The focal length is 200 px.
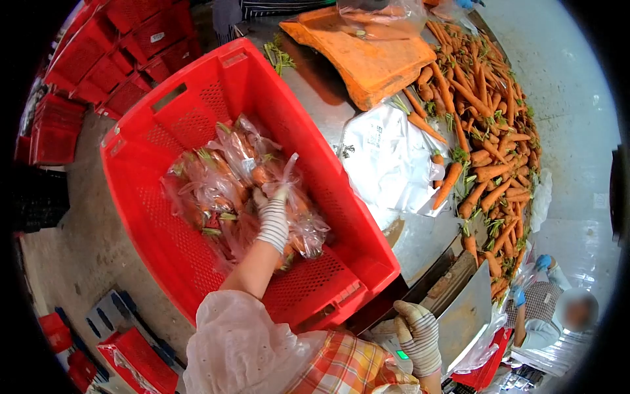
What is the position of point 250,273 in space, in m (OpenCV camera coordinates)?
(-0.120, 0.133, 0.318)

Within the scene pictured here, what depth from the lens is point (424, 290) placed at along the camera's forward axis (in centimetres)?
45.2

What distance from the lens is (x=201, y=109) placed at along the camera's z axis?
0.437m

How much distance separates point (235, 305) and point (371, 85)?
41.1 cm

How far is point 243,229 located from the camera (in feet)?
1.767

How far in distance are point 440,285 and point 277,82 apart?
565 millimetres

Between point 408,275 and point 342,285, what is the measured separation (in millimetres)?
174

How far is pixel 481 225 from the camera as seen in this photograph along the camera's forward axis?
0.520 m

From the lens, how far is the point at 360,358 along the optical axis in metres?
0.196

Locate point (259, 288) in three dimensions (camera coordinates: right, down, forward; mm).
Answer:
(-108, 165, 326)

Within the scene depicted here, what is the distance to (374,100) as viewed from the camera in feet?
1.171

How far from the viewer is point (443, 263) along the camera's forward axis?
0.468 m

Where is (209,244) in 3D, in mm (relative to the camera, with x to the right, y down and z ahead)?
(-345, 149, 552)

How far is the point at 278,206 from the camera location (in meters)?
0.400

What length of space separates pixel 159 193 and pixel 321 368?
1.745 feet

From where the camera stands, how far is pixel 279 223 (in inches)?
15.45
